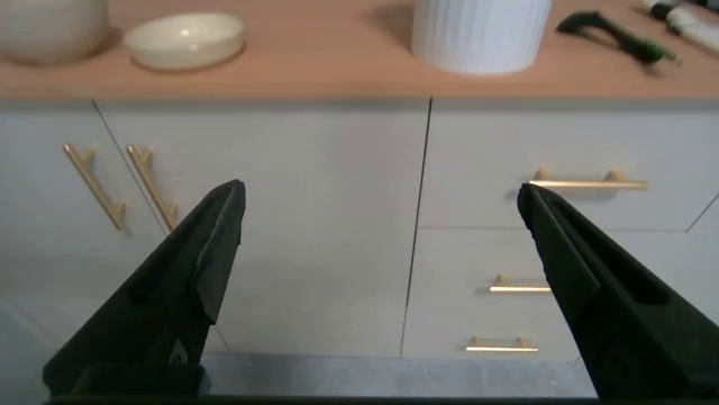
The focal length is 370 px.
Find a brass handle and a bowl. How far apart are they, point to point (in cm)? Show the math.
Brass handle: at (81, 161), depth ≈ 44.7 cm
Bowl: at (191, 33), depth ≈ 44.9 cm
Offset across the image ≈ 20.8 cm
Depth offset = 44.9 - 44.7 = 0.2 cm
Total distance = √(offset across the image² + depth offset²) = √(20.8² + 0.2²) = 20.8 cm
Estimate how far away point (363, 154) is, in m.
0.440
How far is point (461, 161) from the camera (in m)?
0.443
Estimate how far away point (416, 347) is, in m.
0.794
